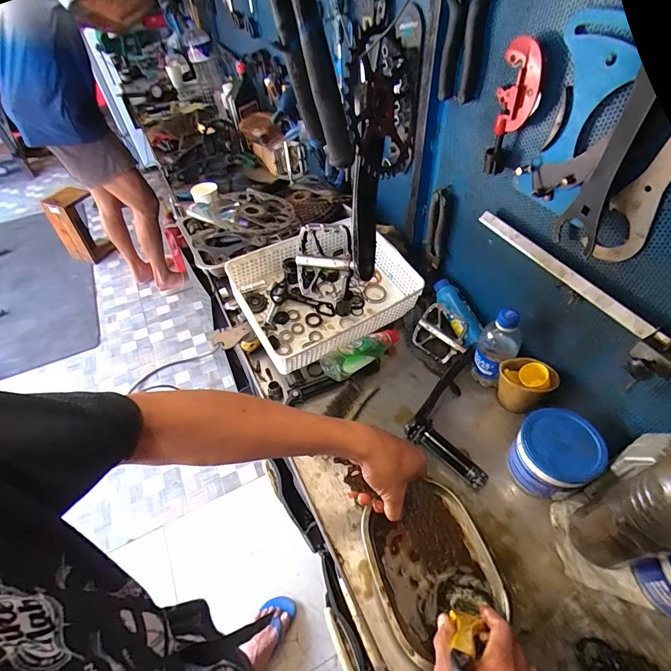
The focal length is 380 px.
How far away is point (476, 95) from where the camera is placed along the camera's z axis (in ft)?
1.756

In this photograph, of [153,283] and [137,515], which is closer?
[137,515]

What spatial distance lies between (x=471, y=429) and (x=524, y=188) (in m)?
0.390

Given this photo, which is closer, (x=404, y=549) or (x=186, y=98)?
(x=404, y=549)

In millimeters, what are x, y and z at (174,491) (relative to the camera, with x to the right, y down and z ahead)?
(-603, 582, 1432)

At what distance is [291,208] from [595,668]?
0.932 meters

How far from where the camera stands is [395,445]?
451 mm

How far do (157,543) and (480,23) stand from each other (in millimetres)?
1607

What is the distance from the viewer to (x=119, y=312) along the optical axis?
6.785 feet

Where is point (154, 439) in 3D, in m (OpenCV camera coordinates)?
(-0.174, 0.100, 0.369)

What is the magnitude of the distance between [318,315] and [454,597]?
0.505m

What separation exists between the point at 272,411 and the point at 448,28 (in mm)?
560

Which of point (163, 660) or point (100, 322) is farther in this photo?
point (100, 322)

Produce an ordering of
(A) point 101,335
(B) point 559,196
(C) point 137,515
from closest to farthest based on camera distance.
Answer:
1. (B) point 559,196
2. (C) point 137,515
3. (A) point 101,335

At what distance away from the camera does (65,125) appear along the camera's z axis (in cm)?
150.7

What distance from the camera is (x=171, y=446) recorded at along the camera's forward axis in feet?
1.241

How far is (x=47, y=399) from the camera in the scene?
0.299m

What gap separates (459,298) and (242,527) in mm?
1125

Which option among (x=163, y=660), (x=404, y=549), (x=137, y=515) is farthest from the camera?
(x=137, y=515)

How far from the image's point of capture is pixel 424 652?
0.442m

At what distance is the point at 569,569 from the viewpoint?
0.492m

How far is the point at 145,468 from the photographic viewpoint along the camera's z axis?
1.487 m

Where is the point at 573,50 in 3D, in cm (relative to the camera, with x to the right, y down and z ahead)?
(24.8, -29.7, 40.0)
